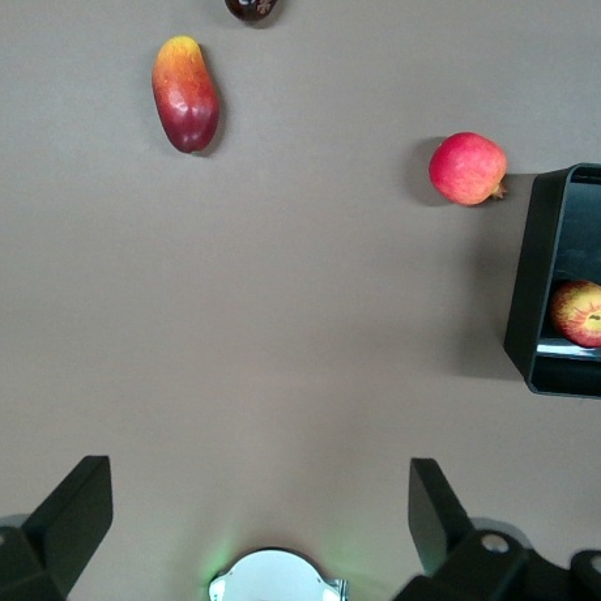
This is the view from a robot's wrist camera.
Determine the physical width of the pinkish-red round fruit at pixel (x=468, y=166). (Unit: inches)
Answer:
Looks like 3.1 in.
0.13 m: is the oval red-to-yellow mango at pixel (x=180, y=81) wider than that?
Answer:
no
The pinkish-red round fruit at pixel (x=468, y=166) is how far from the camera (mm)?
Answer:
Close to 524 mm.
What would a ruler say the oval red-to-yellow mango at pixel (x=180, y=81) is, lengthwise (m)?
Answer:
Approximately 0.118 m.
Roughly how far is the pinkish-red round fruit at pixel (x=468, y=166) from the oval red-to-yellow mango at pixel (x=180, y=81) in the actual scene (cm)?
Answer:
Somewhere around 31.4 cm.
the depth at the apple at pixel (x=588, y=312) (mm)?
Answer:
552 mm or so.
